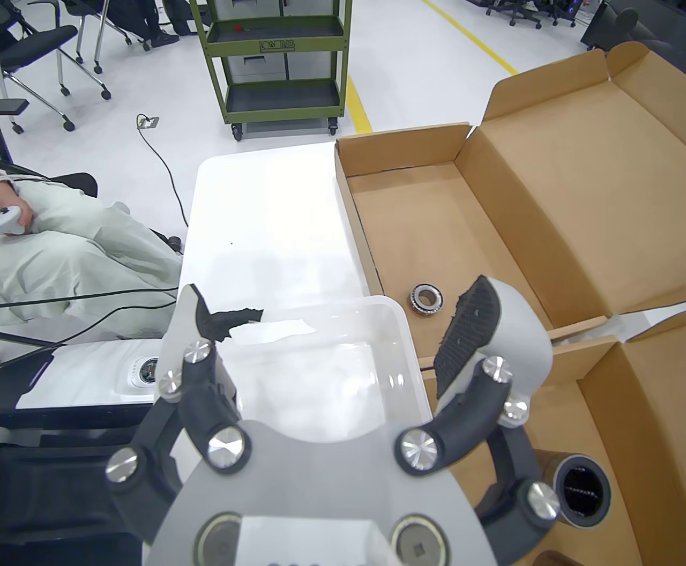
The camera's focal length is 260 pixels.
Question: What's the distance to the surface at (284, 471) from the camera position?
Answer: 5.4 cm

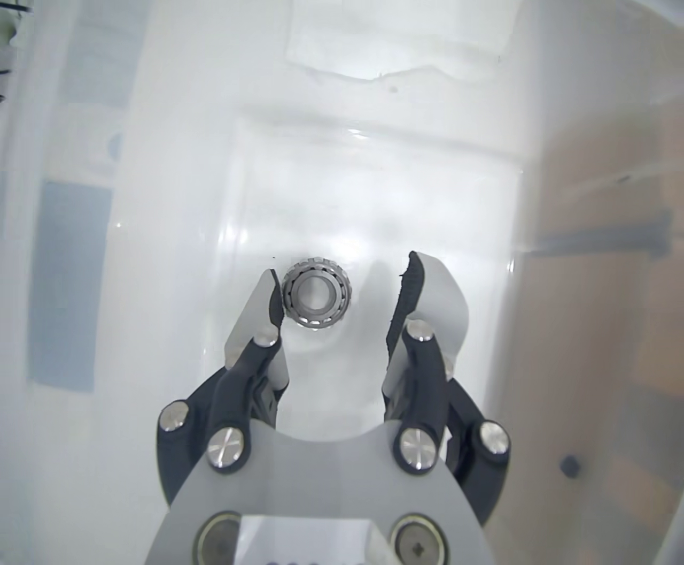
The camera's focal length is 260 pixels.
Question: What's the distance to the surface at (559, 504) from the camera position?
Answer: 9.8 cm

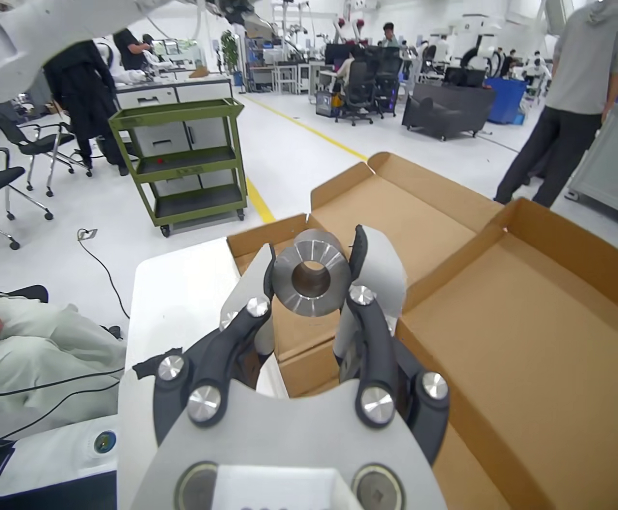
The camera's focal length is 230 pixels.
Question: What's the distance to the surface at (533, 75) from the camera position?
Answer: 328.6 cm

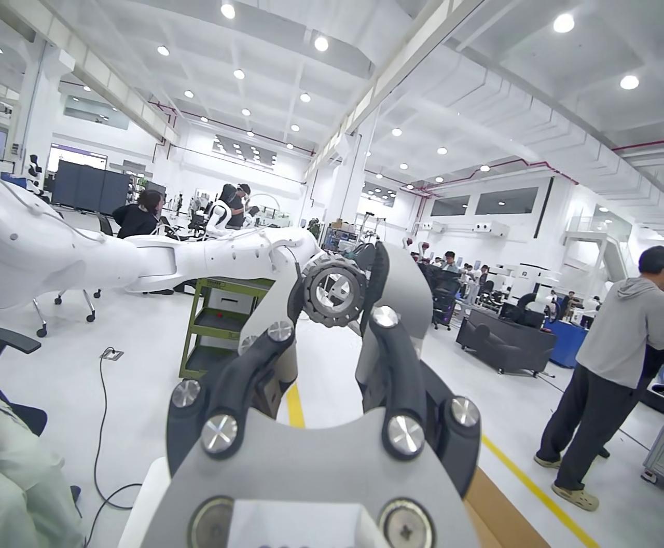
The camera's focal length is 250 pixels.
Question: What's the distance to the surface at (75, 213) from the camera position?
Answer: 465.4 cm

